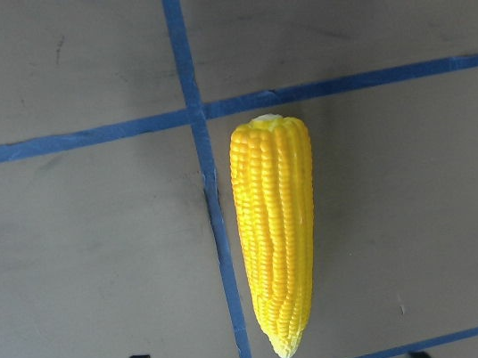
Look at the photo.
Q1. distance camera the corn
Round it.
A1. That's 0.23 m.

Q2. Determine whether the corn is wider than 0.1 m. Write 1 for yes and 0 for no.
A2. 0

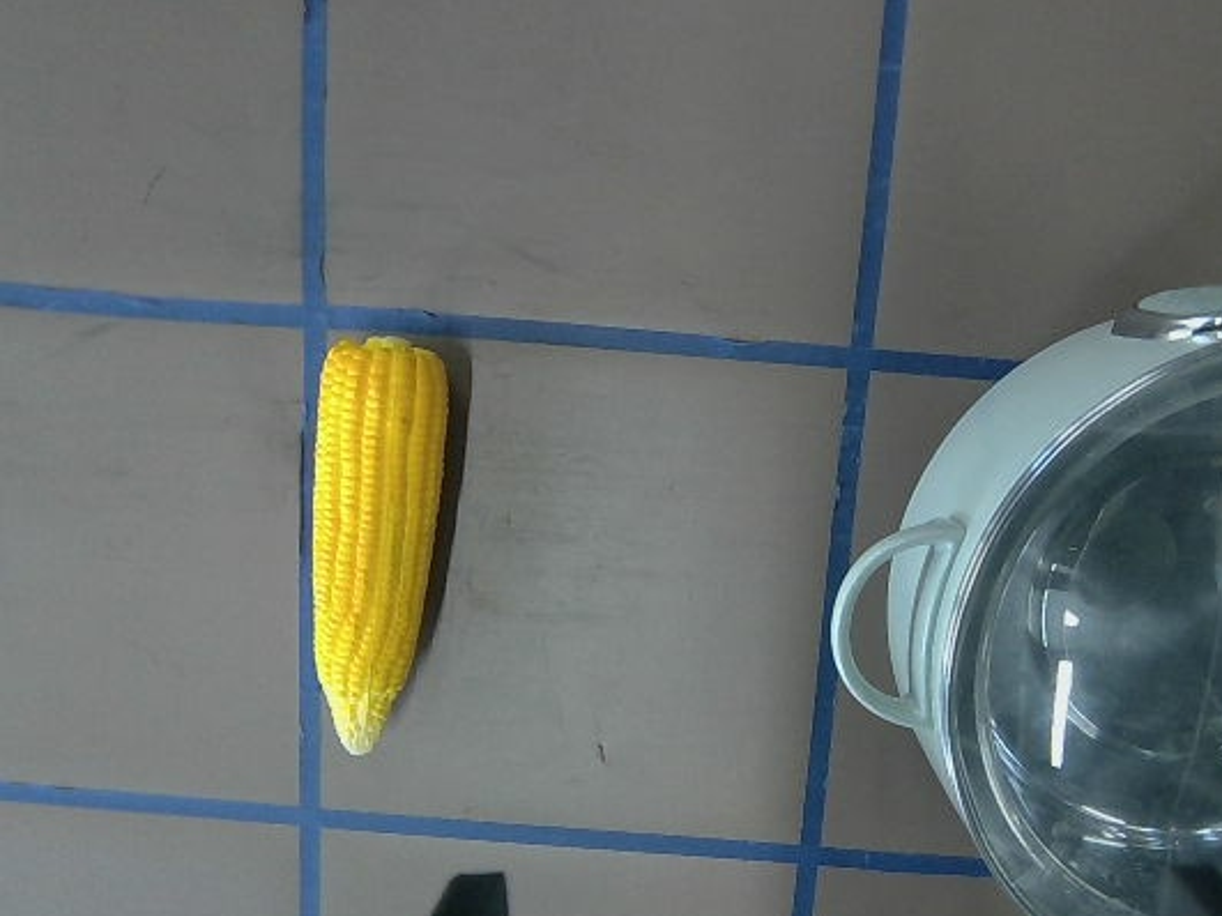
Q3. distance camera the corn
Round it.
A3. That's 0.43 m.

